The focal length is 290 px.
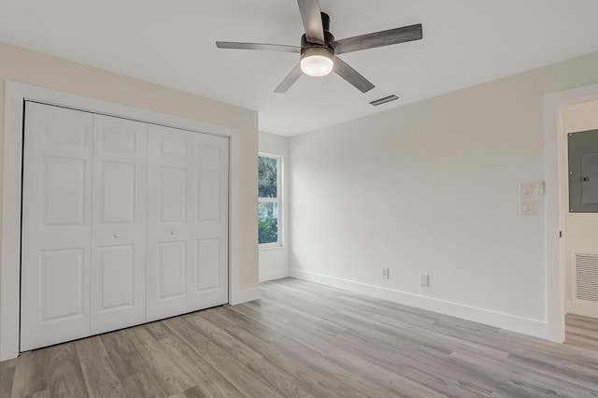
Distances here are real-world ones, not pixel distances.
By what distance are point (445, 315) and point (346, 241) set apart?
1.56 metres

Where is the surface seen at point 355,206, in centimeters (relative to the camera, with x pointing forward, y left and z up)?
(420, -81, -11)

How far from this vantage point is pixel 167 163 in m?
3.21

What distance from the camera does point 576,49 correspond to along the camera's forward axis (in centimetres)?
242

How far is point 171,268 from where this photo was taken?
321 centimetres

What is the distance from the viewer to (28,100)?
2.44 metres

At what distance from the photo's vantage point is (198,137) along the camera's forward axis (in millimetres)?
3441

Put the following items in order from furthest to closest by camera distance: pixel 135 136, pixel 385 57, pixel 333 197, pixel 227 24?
pixel 333 197, pixel 135 136, pixel 385 57, pixel 227 24

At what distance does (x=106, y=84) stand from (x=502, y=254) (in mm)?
4161

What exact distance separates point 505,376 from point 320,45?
256 centimetres

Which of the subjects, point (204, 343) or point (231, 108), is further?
point (231, 108)

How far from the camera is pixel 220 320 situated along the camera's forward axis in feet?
10.1

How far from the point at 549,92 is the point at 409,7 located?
173 centimetres

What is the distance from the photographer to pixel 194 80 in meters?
3.01

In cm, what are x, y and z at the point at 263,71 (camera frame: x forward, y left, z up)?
(277, 34, 120)

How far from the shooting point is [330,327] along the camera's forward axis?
114 inches

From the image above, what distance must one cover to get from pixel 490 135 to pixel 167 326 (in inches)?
149

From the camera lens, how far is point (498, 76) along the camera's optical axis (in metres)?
2.87

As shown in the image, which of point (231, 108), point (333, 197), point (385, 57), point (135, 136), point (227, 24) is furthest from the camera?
point (333, 197)

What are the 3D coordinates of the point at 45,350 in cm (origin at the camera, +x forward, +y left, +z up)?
(241, 208, -124)

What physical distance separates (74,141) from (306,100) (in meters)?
2.38

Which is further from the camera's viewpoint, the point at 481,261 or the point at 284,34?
the point at 481,261
